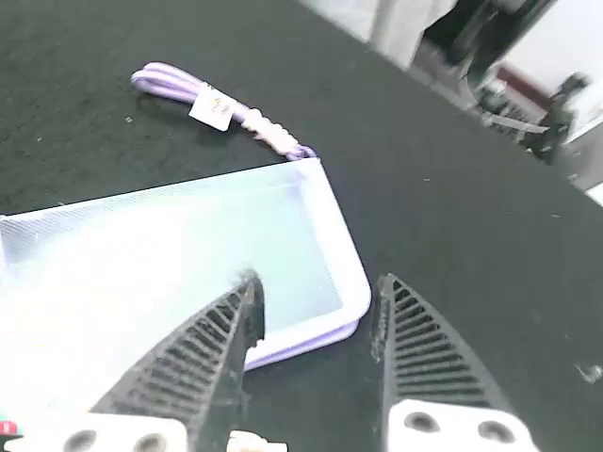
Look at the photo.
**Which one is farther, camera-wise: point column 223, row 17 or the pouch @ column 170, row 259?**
I'd go with point column 223, row 17.

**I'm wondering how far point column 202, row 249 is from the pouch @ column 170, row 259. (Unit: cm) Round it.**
That's roughly 2 cm.

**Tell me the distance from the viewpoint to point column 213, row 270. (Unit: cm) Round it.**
Close to 28 cm.

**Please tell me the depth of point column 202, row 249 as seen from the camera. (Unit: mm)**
I'd say 285 mm.

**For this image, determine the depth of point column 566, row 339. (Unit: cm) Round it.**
Looks like 34 cm.

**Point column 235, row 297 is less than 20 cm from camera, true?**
yep

